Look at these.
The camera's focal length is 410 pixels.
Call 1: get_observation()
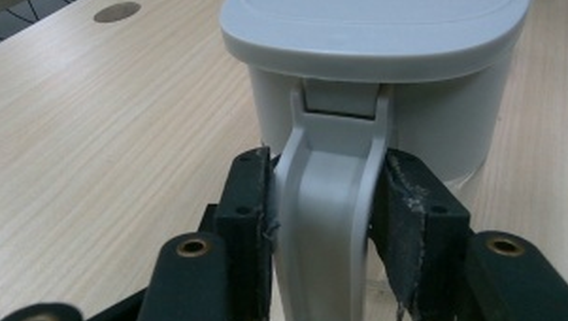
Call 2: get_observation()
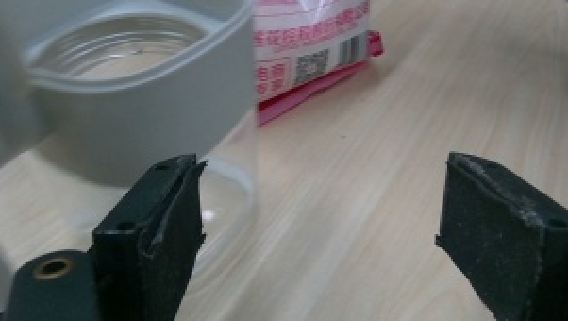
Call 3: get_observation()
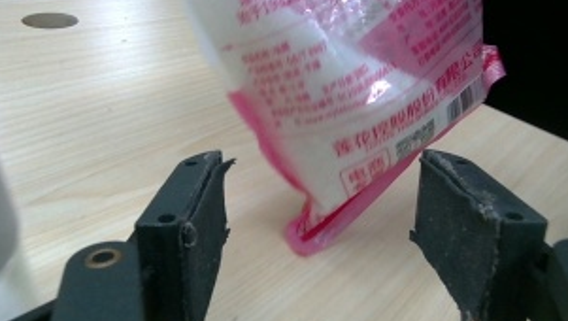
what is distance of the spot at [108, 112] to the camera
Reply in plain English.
The depth is 28.2 centimetres.
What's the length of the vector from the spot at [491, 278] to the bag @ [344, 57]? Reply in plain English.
Roughly 10.2 centimetres in a straight line.
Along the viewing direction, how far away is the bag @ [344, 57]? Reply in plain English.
I'd say 15.5 centimetres.
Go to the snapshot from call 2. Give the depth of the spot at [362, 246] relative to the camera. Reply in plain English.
The camera is 18.9 centimetres from the spot at [362, 246].
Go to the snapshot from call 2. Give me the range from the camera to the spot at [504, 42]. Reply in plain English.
33.0 centimetres.
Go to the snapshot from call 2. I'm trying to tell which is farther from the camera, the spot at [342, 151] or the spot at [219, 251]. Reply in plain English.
It's the spot at [342, 151].
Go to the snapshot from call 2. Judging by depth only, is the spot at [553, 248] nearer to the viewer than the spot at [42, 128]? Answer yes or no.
yes
